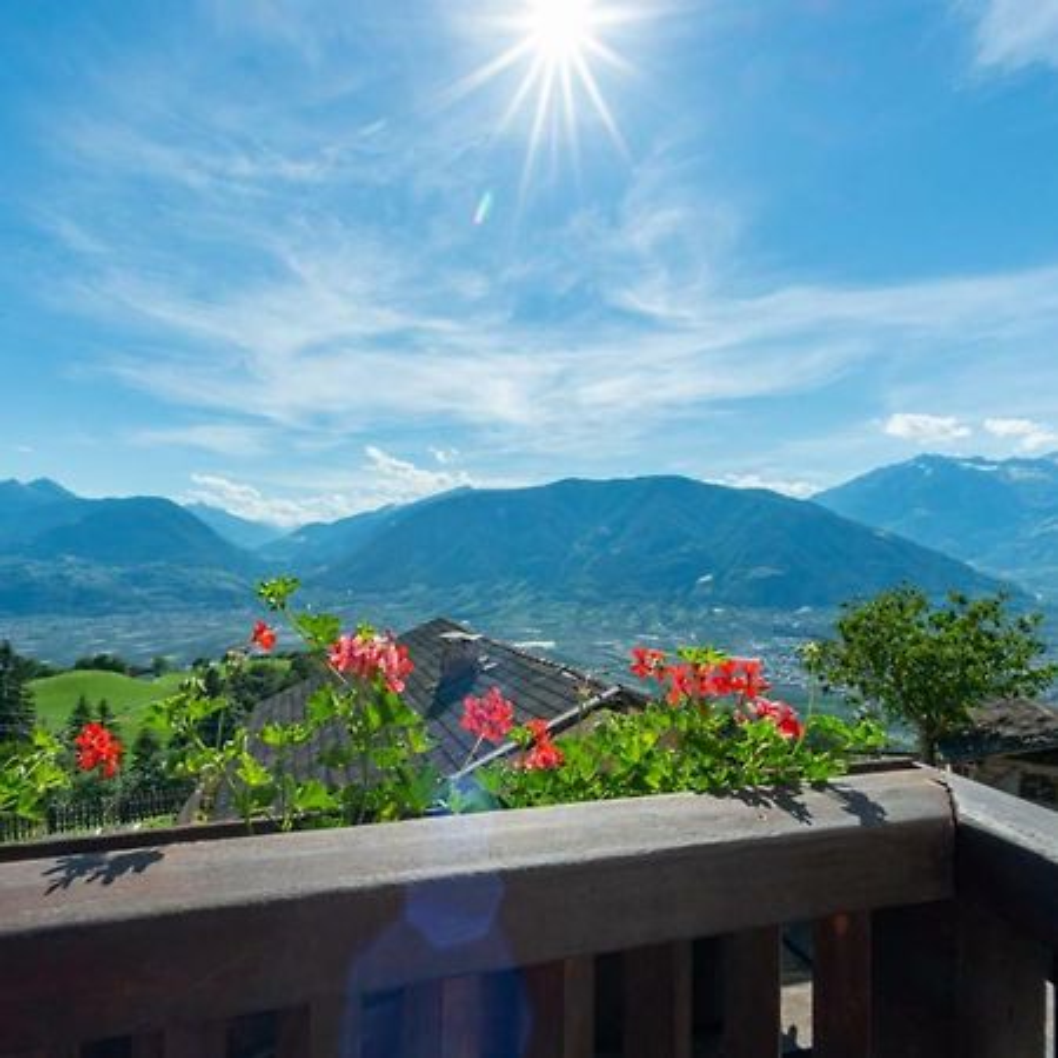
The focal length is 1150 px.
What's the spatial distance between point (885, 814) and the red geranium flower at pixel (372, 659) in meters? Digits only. 0.62
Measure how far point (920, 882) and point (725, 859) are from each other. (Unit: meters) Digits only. 0.23
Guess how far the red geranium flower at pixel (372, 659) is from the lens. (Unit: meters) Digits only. 1.37
